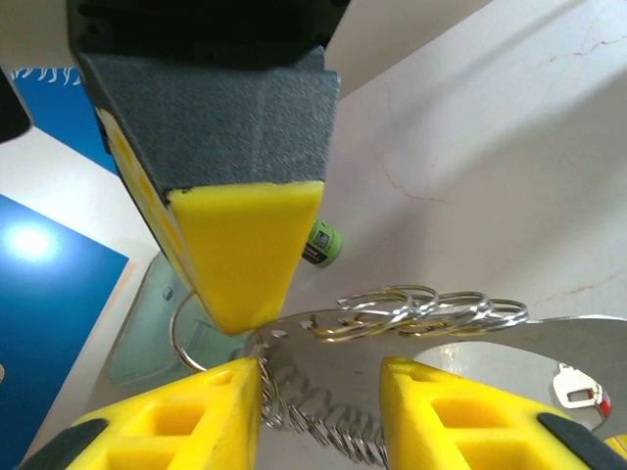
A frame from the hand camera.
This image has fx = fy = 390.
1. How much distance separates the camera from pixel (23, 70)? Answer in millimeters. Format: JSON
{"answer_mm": 640}
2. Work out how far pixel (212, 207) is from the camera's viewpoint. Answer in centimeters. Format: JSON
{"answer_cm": 7.9}
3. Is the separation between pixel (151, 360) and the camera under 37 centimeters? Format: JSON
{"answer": false}
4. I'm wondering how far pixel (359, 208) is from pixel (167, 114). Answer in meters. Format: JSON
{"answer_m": 0.409}
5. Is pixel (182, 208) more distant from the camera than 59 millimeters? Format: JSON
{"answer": true}
